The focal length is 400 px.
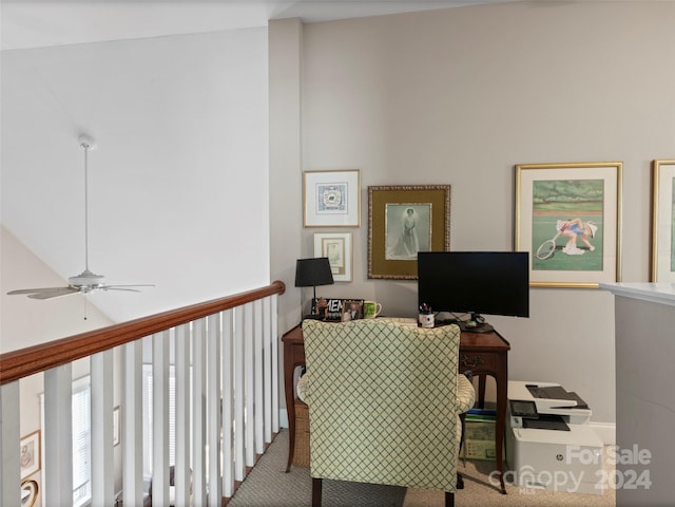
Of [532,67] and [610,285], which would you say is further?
[532,67]

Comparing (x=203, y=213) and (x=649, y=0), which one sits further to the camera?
(x=203, y=213)

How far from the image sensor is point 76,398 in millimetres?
4551

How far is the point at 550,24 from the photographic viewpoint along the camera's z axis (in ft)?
8.26

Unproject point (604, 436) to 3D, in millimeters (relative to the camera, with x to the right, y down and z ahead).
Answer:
(1706, 1168, 2523)

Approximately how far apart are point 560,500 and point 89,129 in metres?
4.02

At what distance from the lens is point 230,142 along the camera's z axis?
3.05 m

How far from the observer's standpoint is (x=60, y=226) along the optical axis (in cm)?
390

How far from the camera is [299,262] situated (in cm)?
250

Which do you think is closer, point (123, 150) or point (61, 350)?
point (61, 350)

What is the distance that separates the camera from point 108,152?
323cm

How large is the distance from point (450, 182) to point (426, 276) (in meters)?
0.69

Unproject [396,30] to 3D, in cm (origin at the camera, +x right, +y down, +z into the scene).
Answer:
(40, -152, 270)

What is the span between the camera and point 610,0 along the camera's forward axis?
2.44 m

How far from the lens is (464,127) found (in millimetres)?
2643

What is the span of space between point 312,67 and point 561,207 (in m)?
1.93

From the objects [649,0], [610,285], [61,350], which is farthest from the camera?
[649,0]

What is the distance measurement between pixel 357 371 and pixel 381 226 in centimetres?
138

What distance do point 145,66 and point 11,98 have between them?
1.18 m

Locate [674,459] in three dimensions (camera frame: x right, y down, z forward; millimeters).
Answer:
(992, 607, 1164)

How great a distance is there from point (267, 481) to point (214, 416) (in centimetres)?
58

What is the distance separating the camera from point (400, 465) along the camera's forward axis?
1.58 metres

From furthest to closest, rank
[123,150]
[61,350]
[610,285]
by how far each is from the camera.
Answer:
[123,150], [610,285], [61,350]
